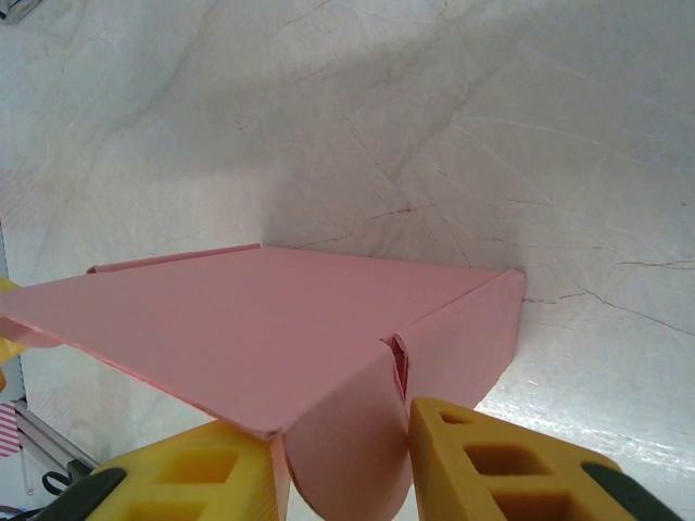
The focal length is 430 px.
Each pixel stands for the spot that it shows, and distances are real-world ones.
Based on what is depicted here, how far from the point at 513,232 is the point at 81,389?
1.644ft

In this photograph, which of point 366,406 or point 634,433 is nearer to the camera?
point 366,406

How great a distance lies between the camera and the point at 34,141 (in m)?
0.469

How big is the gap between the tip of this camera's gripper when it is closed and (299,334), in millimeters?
24

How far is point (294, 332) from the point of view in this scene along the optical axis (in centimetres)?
10.5

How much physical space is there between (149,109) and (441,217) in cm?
25.2

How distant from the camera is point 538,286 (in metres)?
0.172

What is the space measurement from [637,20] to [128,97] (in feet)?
1.109

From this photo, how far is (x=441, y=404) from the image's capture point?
0.085 metres

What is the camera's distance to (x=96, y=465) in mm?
483

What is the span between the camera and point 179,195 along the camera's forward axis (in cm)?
31.3

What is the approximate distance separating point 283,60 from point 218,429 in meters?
0.215

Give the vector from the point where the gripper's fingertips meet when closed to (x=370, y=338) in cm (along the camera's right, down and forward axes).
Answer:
(0.5, -1.7, 0.7)

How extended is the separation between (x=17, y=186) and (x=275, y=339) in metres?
0.577

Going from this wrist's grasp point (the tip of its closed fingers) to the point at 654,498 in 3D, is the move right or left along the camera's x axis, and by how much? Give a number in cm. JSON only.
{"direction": "right", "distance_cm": 3.9}

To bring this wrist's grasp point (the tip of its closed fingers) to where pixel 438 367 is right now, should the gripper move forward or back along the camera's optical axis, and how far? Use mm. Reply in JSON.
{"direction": "forward", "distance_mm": 21}

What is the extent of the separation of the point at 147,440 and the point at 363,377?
1.293ft

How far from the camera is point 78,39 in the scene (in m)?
0.376

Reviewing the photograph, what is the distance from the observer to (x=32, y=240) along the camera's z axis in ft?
1.678

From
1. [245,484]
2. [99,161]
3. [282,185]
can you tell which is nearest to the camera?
[245,484]

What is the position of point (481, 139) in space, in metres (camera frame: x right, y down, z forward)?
(0.058, -0.051, 0.177)

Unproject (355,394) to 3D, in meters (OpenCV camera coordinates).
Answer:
(0.003, 0.025, 0.081)

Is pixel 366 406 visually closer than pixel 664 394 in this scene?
Yes

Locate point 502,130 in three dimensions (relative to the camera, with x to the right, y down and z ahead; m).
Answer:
(0.065, -0.053, 0.172)

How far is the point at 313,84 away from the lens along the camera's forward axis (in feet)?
0.743

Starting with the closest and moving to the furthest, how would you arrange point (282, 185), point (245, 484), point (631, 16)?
1. point (245, 484)
2. point (631, 16)
3. point (282, 185)

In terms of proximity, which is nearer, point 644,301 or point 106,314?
point 106,314
